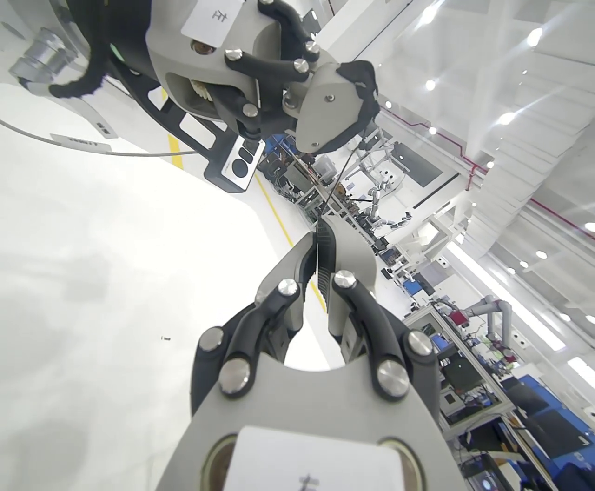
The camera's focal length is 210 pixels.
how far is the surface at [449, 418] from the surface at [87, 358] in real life ~2.994 metres
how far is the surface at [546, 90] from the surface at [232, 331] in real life ~5.217 metres
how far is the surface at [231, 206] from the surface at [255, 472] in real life ~0.691 metres
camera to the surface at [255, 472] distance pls ~0.047 metres
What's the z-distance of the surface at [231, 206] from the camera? ~0.674 metres
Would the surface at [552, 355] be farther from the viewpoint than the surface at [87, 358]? yes
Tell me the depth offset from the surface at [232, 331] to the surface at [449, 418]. ~1.977 metres
